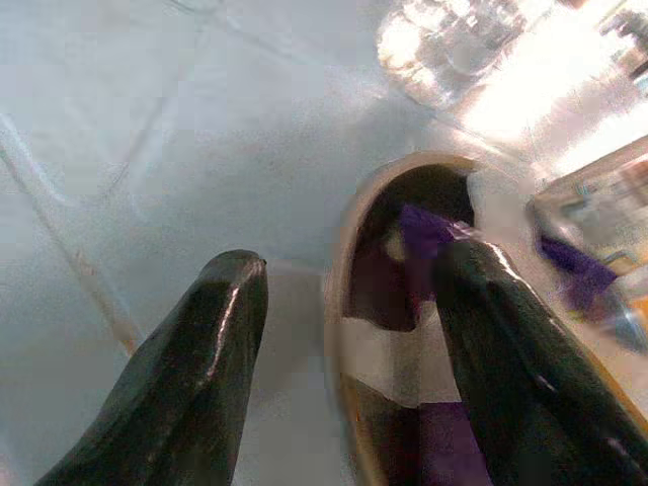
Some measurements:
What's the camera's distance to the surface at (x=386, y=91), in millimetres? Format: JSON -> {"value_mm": 207}
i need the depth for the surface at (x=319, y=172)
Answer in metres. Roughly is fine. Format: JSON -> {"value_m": 0.16}
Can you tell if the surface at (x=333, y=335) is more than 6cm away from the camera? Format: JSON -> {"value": true}
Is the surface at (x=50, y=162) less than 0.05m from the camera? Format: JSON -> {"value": false}
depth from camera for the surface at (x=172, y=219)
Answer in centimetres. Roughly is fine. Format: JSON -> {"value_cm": 12}
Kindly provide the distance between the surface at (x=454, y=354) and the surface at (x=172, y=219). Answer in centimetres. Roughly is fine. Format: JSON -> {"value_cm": 9}
